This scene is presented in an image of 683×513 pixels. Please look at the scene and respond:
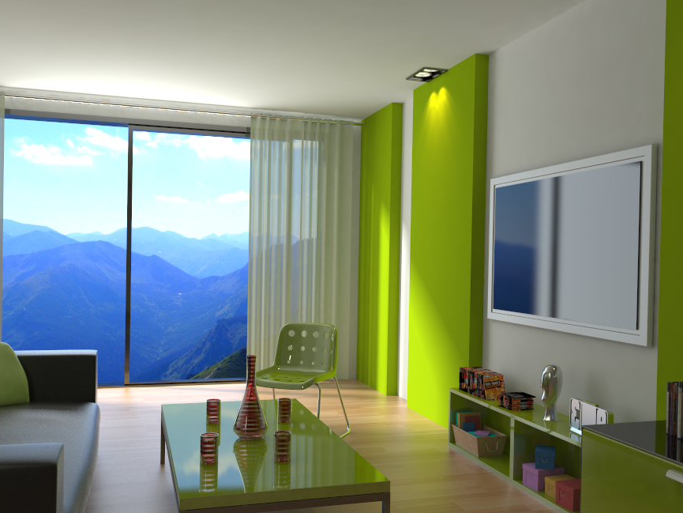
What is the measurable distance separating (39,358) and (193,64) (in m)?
2.39

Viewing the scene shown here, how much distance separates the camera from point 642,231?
3.26m

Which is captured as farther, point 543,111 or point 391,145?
point 391,145

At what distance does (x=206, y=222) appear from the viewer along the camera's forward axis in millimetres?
12792

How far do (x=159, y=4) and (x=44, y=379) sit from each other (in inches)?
89.3

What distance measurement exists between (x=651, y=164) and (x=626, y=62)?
0.58 metres

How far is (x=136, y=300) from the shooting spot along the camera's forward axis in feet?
41.0

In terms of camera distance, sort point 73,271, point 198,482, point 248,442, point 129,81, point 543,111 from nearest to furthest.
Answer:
point 198,482 → point 248,442 → point 543,111 → point 129,81 → point 73,271

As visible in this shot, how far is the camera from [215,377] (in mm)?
12806

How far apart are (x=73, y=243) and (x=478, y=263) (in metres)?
9.20

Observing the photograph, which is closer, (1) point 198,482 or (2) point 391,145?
(1) point 198,482

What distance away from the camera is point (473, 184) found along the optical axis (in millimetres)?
4762

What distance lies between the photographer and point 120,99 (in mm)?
6475

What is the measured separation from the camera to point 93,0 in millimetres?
3972

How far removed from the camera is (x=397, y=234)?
632cm

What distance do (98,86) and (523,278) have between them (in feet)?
12.9

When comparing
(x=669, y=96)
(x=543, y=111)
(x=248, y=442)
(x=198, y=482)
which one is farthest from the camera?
(x=543, y=111)

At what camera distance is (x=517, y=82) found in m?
4.42

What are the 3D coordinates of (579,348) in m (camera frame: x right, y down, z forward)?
(1.29, 0.49, 3.73)

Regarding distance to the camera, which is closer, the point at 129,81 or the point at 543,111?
the point at 543,111

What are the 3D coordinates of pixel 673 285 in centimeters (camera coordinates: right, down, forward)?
(142, 12, 296)

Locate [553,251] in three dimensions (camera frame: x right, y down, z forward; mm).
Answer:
(1201, -27, 3946)

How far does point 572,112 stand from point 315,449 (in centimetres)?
228
